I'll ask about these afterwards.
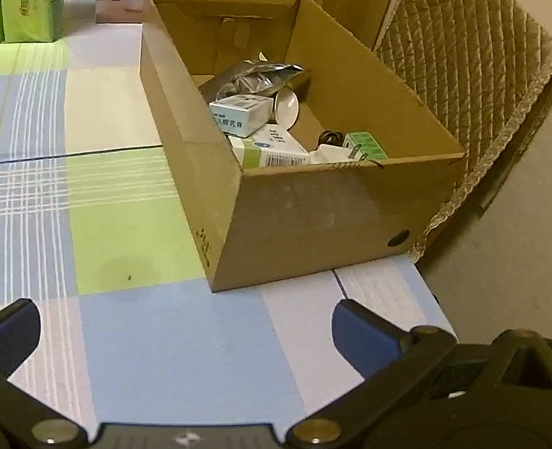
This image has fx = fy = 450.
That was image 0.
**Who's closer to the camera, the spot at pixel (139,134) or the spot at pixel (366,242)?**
spot at pixel (366,242)

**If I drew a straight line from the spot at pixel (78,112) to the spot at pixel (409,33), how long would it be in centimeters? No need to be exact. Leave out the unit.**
73

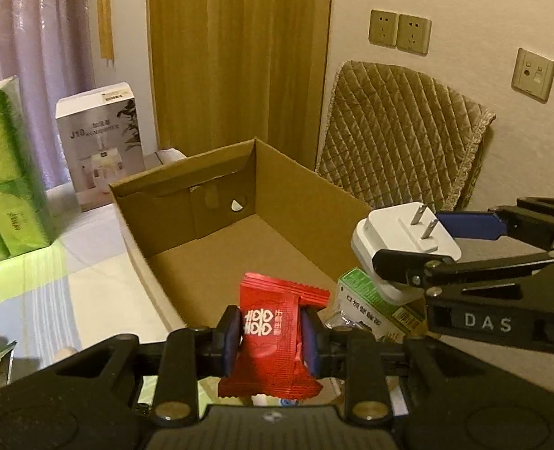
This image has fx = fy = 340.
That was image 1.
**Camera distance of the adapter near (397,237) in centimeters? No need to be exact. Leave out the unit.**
20

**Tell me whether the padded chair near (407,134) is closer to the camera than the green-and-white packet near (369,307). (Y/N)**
N

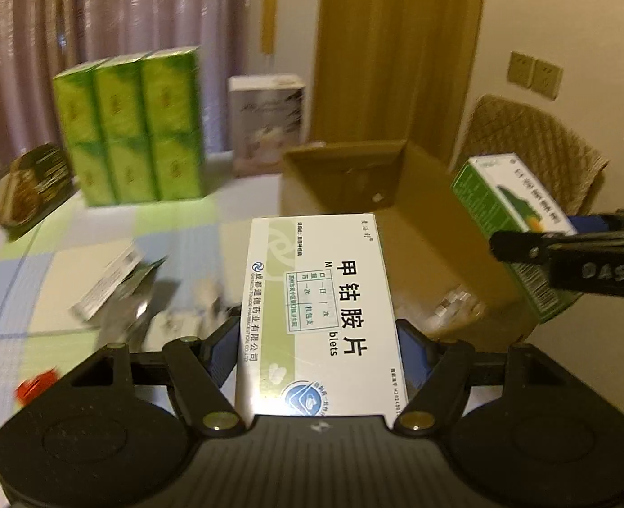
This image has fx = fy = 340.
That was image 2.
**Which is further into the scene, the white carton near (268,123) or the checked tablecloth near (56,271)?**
white carton

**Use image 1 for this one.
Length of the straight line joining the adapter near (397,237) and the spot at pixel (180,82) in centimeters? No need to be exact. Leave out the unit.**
62

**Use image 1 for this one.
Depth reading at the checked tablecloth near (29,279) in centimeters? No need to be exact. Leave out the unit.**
39

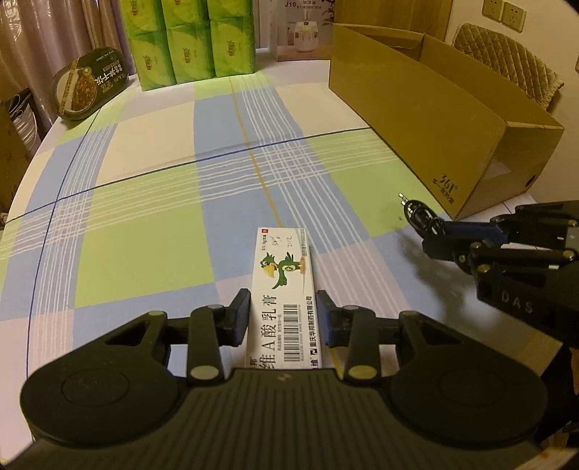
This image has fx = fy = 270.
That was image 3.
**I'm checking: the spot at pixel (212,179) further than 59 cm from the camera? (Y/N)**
N

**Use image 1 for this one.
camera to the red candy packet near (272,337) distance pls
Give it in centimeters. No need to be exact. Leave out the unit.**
14

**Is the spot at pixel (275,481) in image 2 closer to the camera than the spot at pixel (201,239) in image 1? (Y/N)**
Y

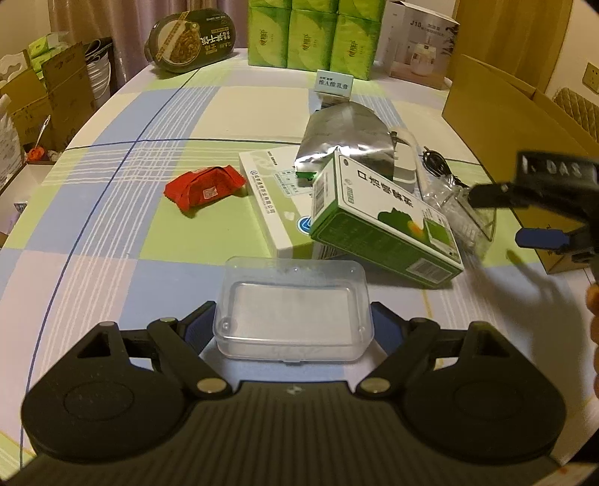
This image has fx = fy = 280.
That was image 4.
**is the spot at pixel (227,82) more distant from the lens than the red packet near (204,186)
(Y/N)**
Y

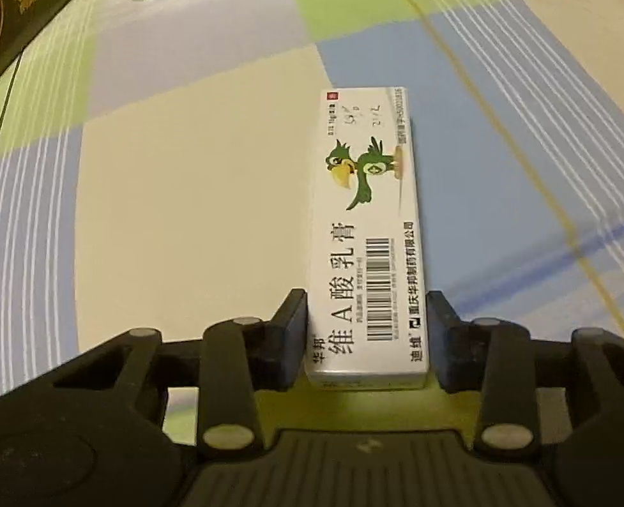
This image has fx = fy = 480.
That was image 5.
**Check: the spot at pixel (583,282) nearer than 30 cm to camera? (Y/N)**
Y

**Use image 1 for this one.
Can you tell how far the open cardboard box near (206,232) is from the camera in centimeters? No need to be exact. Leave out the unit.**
49

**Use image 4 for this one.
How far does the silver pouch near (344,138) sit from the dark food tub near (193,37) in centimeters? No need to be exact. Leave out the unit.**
44

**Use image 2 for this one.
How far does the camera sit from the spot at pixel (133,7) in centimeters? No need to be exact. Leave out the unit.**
97

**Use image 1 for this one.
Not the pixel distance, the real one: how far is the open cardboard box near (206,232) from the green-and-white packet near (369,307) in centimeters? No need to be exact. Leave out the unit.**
26

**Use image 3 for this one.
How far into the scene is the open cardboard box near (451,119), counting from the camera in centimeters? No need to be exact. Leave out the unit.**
21

